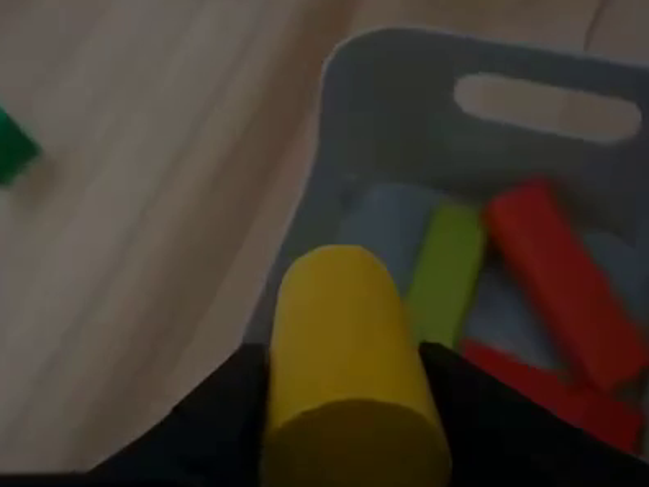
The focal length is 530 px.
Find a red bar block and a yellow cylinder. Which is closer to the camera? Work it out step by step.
Red bar block: at (599, 336), depth ~ 18.2 cm
Yellow cylinder: at (354, 446), depth ~ 7.8 cm
Compare the depths: 7.8 < 18.2
Closer to the camera: yellow cylinder
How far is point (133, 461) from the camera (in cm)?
6.1
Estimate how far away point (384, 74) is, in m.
0.176
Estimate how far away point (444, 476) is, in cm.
7.9
